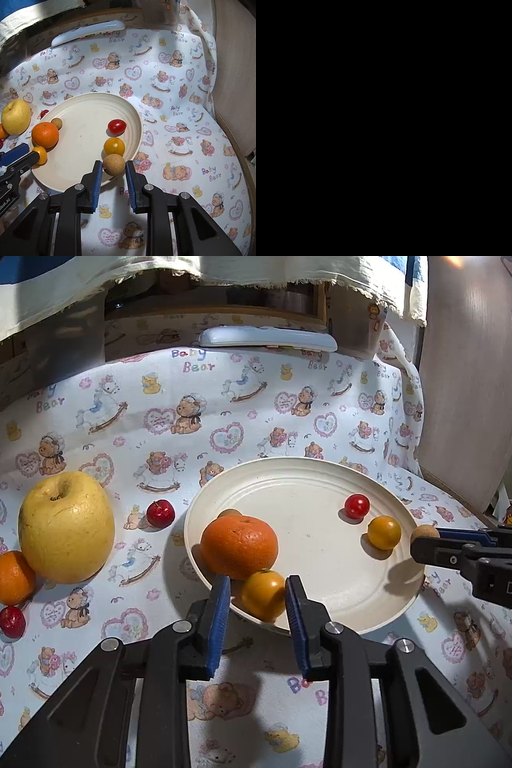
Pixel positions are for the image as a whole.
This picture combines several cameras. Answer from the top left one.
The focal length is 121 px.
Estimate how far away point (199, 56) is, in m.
0.176
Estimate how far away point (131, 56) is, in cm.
20.0
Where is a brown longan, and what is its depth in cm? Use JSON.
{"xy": [114, 164], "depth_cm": 11.2}
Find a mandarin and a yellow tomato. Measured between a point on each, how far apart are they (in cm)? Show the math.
Mandarin: at (45, 135), depth ≈ 16.8 cm
Yellow tomato: at (114, 146), depth ≈ 15.1 cm
Difference across the image ≈ 10.9 cm
Depth difference = 16.8 - 15.1 = 1.7 cm
Distance = √(difference across the image² + depth difference²) = √(10.9² + 1.7²) = 11.0 cm
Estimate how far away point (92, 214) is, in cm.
12.4
